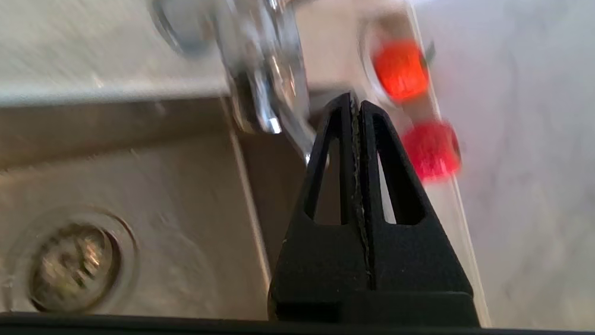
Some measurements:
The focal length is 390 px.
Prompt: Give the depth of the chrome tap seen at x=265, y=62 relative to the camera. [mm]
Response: ~221 mm.

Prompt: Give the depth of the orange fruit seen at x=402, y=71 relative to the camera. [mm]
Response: ~478 mm.

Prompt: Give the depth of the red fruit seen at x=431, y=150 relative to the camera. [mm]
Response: ~470 mm.

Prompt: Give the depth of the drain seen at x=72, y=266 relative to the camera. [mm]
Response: ~371 mm.

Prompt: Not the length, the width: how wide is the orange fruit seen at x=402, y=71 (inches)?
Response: ~2.4 in.

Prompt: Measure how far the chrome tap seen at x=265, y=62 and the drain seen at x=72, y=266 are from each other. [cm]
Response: ~30.5 cm.

